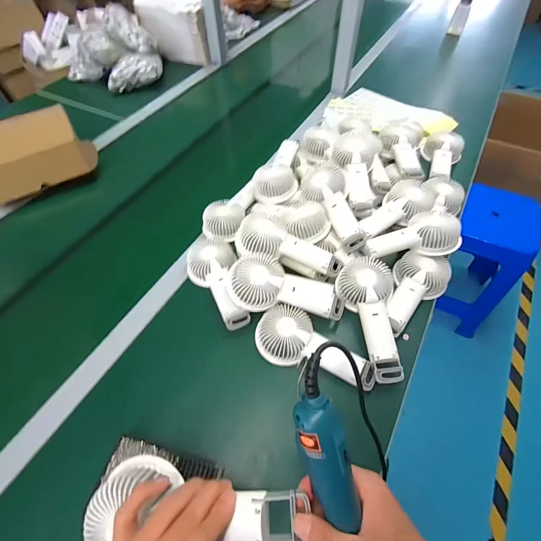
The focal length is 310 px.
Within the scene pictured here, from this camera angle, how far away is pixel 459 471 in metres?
1.052

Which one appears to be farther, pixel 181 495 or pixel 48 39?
pixel 48 39

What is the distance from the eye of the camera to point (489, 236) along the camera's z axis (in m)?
0.980

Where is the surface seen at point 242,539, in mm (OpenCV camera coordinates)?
(-23, 223, 256)

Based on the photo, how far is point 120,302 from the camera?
798mm

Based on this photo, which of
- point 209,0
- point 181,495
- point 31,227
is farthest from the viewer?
point 209,0

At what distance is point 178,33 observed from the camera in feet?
3.166

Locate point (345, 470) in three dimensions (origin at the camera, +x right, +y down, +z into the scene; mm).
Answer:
(59, 159, 245)

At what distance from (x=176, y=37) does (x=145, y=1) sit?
0.129 metres

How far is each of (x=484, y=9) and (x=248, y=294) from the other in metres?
2.334

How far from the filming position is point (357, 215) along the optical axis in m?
0.570

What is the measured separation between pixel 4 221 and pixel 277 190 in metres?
0.566

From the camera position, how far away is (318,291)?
48.5cm

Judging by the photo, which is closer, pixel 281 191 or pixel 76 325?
pixel 281 191

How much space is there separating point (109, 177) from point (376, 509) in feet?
2.769

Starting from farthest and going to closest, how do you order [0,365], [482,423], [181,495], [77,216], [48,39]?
[48,39] → [482,423] → [77,216] → [0,365] → [181,495]

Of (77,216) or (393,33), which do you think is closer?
(77,216)

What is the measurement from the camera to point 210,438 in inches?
21.77

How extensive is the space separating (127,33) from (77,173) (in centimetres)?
53.7

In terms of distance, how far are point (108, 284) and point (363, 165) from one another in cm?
64.8

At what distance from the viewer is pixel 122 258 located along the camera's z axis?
2.583 ft

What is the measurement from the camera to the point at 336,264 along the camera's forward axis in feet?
1.729

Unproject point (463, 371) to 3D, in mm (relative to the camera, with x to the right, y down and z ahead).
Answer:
(779, 406, 1245)
